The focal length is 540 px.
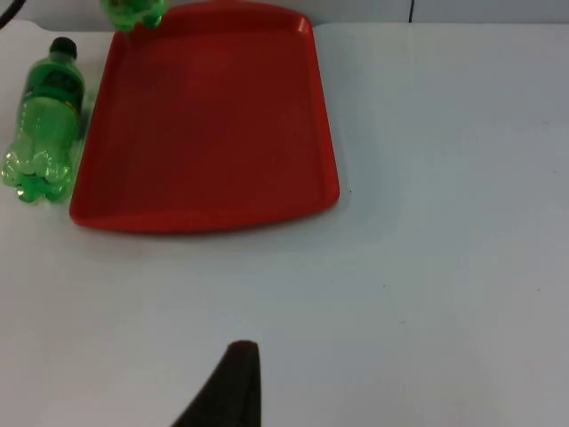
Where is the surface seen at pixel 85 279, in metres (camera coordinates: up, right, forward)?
(-0.044, -0.172, 0.473)

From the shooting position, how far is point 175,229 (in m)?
0.483

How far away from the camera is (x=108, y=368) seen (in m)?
0.418

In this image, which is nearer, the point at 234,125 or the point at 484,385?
the point at 484,385

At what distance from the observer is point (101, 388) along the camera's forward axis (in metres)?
0.408

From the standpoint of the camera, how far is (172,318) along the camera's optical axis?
1.457 feet

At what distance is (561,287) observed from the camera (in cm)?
44.8

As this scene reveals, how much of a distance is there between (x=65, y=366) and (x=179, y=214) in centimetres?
16.2

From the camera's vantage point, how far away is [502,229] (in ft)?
1.605

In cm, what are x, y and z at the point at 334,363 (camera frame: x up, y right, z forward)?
(-10.2, 3.9, 41.2)

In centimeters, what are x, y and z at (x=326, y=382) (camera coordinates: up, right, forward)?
(-11.4, 3.2, 40.3)

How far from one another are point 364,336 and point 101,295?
0.222m

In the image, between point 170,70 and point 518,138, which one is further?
point 170,70

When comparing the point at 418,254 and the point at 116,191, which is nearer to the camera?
the point at 418,254

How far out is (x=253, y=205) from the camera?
518 mm

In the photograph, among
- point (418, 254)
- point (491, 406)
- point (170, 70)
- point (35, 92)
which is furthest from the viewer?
point (170, 70)

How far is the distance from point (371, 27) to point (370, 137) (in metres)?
0.220

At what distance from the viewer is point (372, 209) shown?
511 mm

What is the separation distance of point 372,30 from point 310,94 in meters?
0.161

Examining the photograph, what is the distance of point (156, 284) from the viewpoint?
0.467m

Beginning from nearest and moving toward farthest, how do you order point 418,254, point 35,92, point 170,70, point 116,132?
point 418,254 < point 35,92 < point 116,132 < point 170,70

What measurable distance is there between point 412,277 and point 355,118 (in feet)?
0.709

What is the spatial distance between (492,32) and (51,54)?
1.771ft
